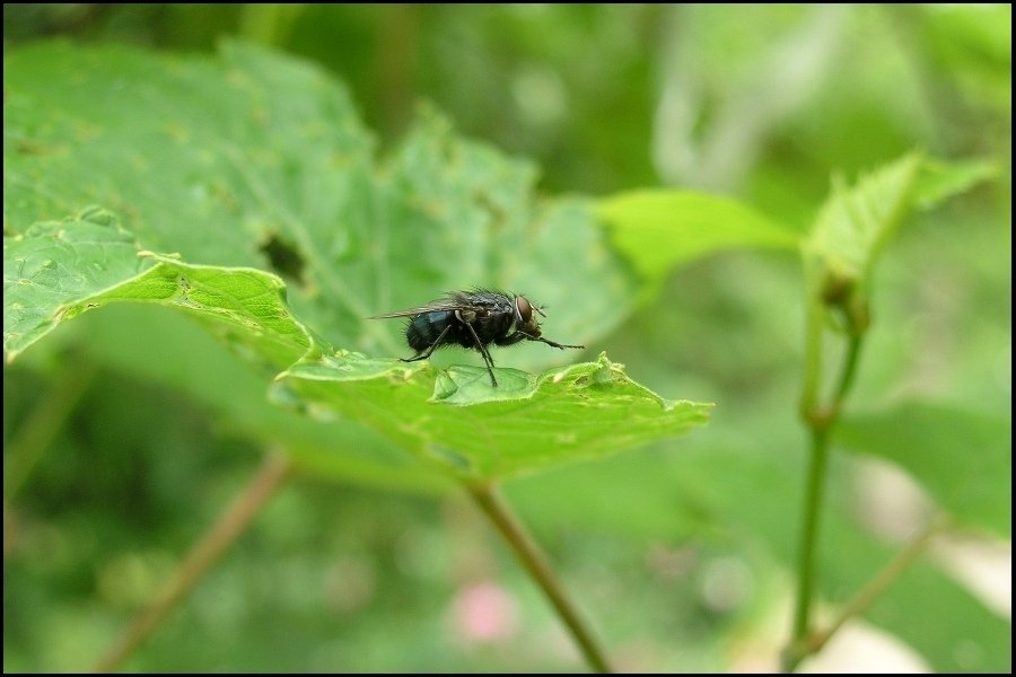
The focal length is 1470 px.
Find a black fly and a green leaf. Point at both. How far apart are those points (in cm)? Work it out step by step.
Black fly: at (472, 323), depth ≈ 11.7 cm
Green leaf: at (492, 412), depth ≈ 10.0 cm
Offset across the image ≈ 0.7 cm
Depth offset = 11.7 − 10.0 = 1.7 cm
Total distance = √(offset across the image² + depth offset²) = √(0.7² + 1.7²) = 1.8 cm
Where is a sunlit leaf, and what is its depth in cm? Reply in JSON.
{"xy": [683, 227], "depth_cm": 13.7}
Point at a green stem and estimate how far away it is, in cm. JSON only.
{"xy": [816, 475], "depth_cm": 12.3}
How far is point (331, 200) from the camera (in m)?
0.13
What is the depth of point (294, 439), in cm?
14.7
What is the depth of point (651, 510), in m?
0.17
